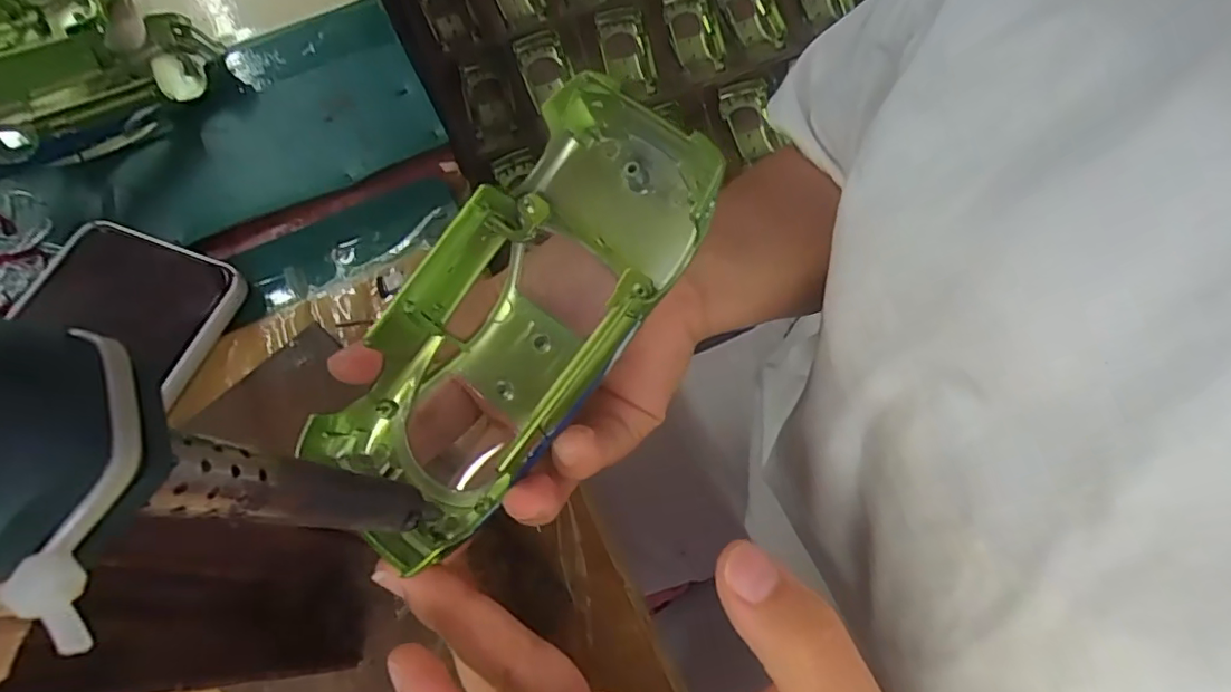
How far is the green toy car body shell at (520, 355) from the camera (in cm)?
17.9
